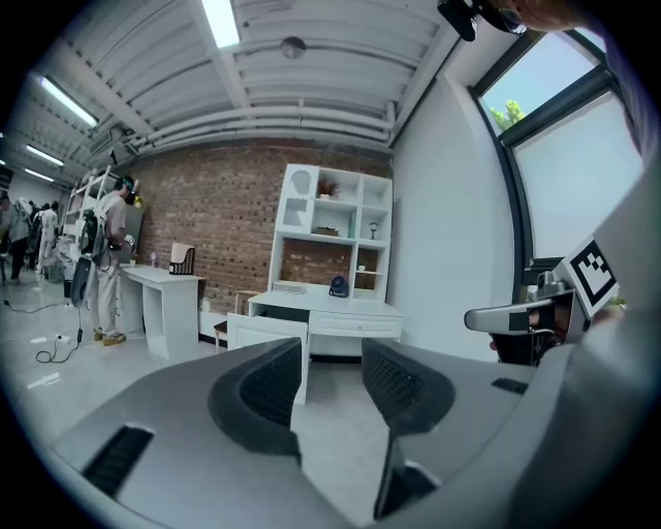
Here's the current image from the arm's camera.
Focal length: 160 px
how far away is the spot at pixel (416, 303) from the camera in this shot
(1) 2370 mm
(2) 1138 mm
(2) 1138 mm
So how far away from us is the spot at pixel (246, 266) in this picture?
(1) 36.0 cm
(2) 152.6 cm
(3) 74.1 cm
(2) 152.6 cm
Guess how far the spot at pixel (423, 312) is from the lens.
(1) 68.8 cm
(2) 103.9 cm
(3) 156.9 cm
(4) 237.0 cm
(2) 103.9 cm
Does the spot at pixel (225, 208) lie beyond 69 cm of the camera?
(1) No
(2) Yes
(2) Yes
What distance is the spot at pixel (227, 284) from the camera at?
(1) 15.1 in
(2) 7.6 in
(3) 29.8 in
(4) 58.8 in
(4) 58.8 in
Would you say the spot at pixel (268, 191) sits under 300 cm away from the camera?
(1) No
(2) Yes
(2) Yes
